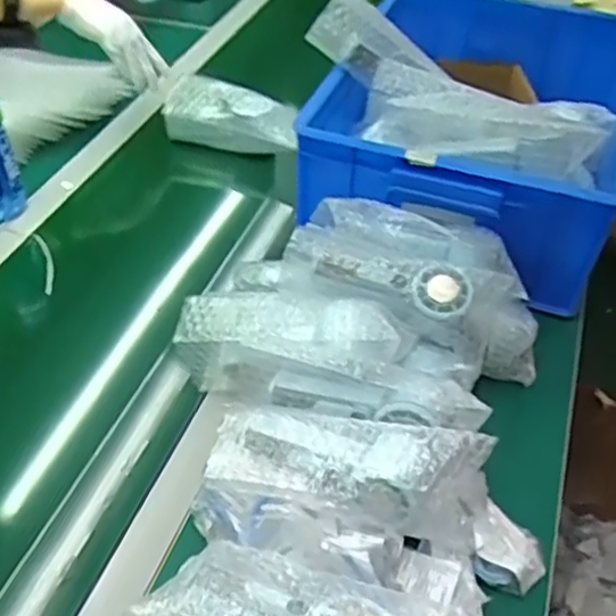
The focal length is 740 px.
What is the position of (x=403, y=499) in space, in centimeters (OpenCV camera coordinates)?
(7.2, 14.3, 55.6)

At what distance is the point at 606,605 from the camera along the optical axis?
1.288 m

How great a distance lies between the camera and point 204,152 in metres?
1.060

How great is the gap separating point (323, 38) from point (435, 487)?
0.534 meters

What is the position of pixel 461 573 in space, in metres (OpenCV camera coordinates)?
(0.117, 0.202, 0.563)

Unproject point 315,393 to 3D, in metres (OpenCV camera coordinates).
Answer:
(0.007, 0.074, 0.645)

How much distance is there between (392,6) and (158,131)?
37.5 centimetres

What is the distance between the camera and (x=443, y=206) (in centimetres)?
78.0

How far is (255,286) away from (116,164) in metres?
0.434

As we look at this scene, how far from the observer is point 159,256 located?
1199 mm

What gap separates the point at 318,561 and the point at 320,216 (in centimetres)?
35.7

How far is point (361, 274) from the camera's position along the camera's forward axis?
0.685 metres

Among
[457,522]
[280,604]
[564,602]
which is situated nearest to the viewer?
[280,604]

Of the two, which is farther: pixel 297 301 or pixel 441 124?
pixel 441 124

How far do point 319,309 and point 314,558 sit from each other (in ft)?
0.729

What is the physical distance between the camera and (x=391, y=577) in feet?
1.813

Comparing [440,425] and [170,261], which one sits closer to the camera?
[440,425]

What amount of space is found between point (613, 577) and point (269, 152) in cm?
96.5

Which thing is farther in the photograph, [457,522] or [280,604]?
[457,522]

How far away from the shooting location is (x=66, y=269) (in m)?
1.202

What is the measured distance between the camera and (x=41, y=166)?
1.033 m

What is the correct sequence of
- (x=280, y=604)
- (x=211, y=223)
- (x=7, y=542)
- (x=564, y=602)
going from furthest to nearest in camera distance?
(x=564, y=602) > (x=211, y=223) > (x=7, y=542) > (x=280, y=604)

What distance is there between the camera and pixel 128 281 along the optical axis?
1.226 metres
